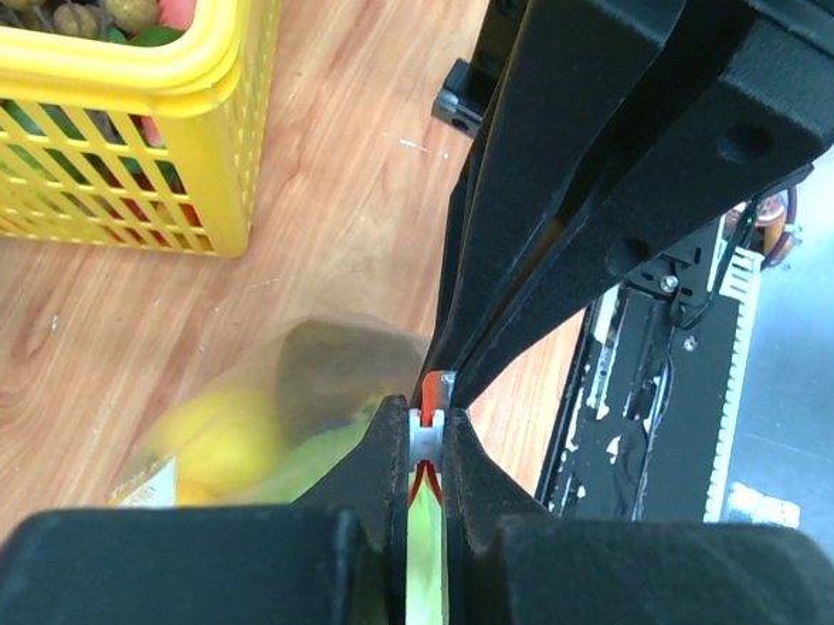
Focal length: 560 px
so is the green-yellow fruit at x=73, y=20 left of the tool tip or what
1: Yes
2: No
Answer: 1
What forward advance puts the fingertips level with the green-yellow fruit at x=73, y=20?
1: 243 mm
2: 452 mm
Answer: 1
